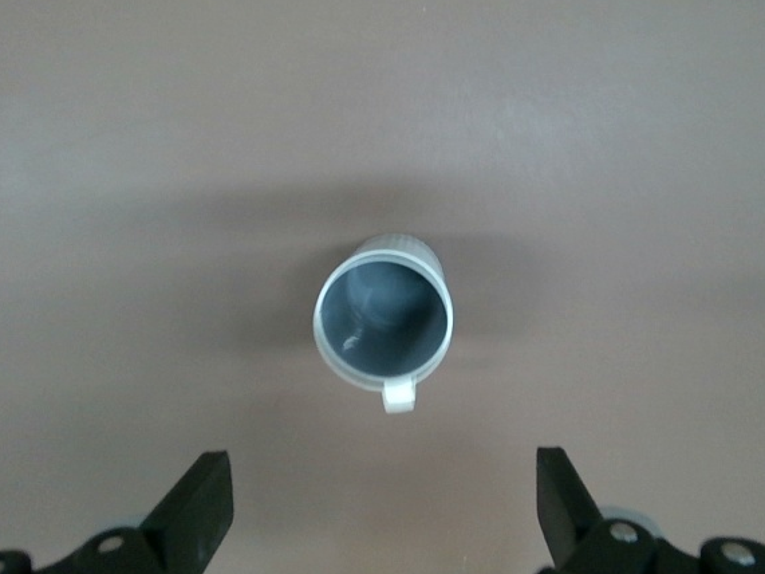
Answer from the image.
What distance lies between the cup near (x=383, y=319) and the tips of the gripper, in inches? 9.4
